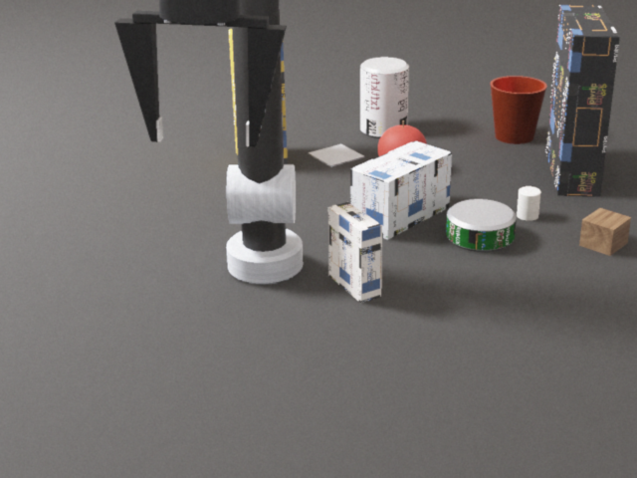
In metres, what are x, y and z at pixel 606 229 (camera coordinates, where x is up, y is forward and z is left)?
(0.011, 1.175, -0.345)

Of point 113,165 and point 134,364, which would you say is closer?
point 134,364

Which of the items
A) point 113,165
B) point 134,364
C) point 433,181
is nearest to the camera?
point 134,364

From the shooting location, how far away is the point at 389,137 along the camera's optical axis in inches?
54.75

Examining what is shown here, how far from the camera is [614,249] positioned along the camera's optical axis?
118.9 centimetres

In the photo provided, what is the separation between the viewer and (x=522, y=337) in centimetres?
103.0

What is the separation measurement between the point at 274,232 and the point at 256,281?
0.059 meters

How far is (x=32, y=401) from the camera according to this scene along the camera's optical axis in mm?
949

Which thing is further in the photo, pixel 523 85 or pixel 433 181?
pixel 523 85

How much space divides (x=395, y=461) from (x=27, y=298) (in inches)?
19.29

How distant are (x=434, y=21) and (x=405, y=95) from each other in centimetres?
69.5

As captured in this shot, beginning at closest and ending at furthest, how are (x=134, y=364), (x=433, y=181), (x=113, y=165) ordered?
(x=134, y=364)
(x=433, y=181)
(x=113, y=165)

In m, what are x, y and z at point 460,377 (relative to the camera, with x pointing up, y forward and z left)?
(-0.136, 0.968, -0.139)

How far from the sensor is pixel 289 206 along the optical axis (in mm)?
1101

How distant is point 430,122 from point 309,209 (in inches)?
14.70

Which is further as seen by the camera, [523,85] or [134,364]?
[523,85]

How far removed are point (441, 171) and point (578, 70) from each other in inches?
8.58

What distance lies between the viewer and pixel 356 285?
1.096 meters

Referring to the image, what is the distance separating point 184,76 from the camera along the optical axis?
1.835 m

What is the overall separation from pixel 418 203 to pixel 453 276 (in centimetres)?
14.4

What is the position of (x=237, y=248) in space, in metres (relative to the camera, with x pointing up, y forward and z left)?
(-0.011, 1.145, 0.093)

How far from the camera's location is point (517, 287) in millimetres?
1123

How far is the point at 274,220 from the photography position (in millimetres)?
1118
